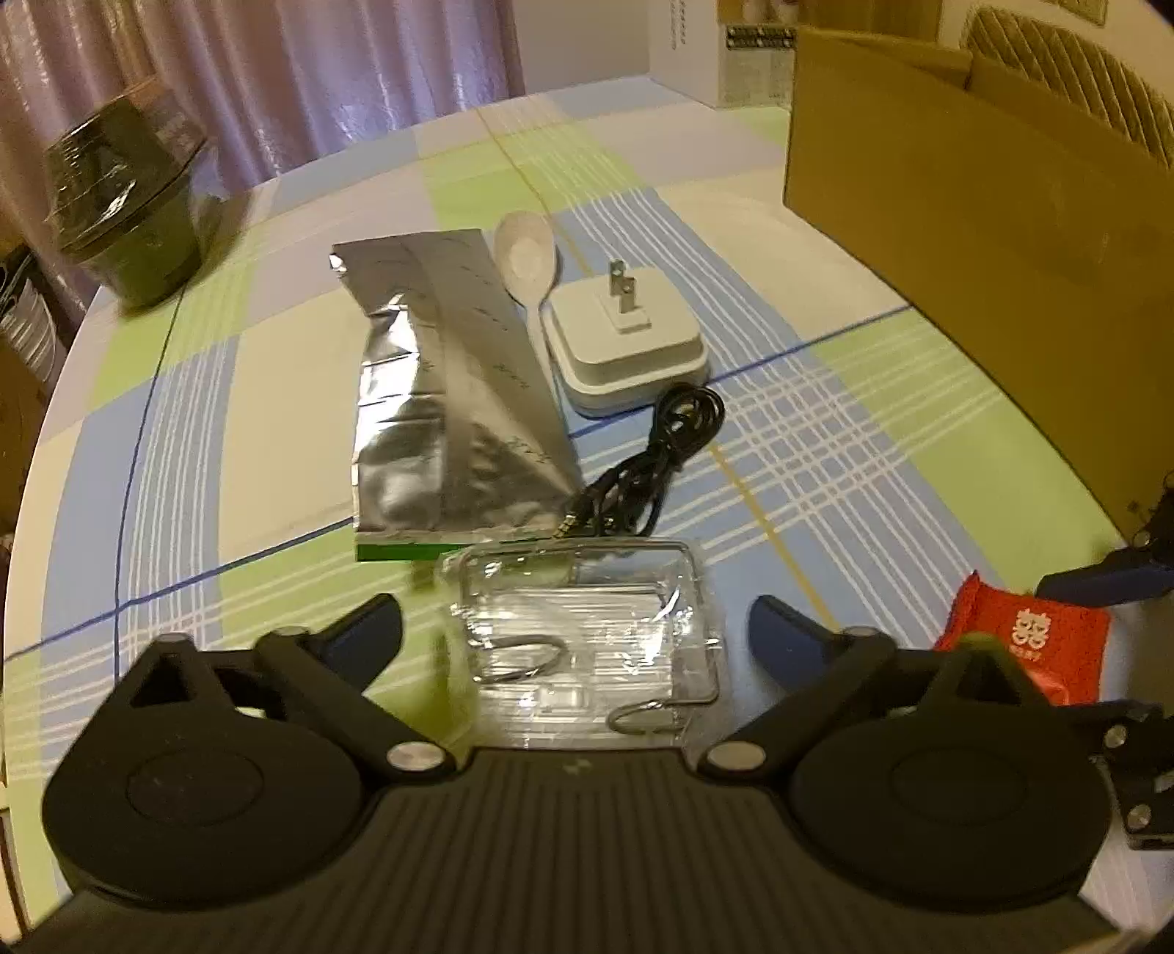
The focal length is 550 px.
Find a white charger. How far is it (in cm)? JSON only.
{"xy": [621, 332], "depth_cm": 21.6}
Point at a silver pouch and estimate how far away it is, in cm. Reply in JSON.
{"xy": [462, 445], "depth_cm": 18.0}
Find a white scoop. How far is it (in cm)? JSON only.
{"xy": [523, 240], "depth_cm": 28.6}
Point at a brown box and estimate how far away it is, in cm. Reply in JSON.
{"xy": [1017, 273], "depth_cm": 17.8}
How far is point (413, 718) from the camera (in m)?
0.163
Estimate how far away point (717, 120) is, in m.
0.416
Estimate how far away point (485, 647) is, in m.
0.138
